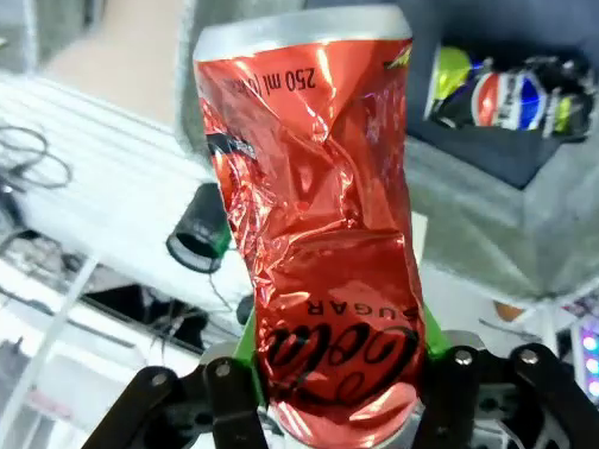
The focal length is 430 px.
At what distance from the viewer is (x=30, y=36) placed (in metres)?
0.22

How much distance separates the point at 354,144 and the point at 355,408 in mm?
65

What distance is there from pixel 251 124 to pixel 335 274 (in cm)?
4.3

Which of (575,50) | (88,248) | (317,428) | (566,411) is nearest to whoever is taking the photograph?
(566,411)

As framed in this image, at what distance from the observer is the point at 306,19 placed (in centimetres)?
9.2

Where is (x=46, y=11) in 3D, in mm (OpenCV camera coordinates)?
(-166, -136, 223)

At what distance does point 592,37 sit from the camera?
0.18m

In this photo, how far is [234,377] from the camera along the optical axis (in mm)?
102

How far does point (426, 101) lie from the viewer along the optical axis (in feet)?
0.81

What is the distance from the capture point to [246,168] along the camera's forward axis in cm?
10.9

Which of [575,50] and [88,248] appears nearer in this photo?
[575,50]

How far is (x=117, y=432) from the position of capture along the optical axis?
85 mm

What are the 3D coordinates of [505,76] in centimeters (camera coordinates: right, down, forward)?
(11.1, -8.0, 20.7)

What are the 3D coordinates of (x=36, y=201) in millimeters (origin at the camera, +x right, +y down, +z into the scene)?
(-434, -36, 623)

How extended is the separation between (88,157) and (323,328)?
49.2 cm

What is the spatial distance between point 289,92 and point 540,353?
0.09 metres

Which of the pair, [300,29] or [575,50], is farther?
[575,50]

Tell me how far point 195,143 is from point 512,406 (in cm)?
23.2

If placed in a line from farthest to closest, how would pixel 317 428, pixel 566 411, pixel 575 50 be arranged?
pixel 575 50 → pixel 317 428 → pixel 566 411

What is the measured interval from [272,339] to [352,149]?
52 millimetres

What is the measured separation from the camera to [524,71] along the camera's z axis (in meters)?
0.20

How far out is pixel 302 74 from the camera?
93 mm

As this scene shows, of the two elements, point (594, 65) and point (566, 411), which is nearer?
point (566, 411)
